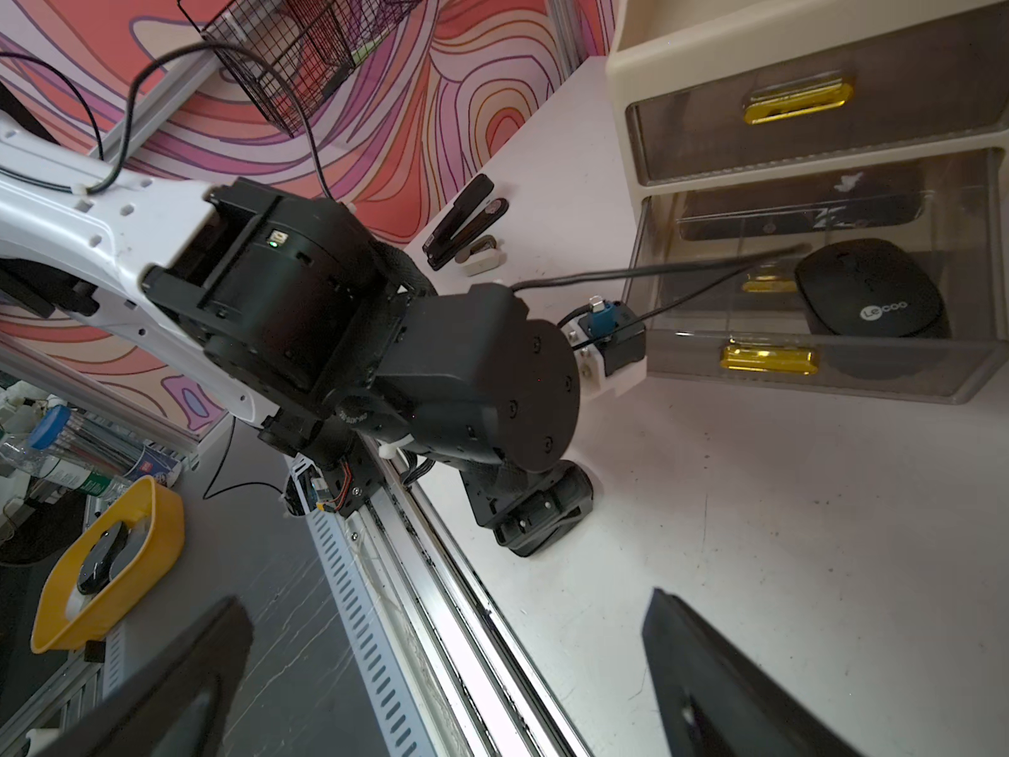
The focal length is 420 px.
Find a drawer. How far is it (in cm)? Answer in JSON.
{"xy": [936, 80], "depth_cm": 22.0}
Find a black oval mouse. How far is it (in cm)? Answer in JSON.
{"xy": [869, 293], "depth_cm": 27.5}
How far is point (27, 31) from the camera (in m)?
0.47
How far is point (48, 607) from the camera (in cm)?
64.9
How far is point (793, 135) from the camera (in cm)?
26.8
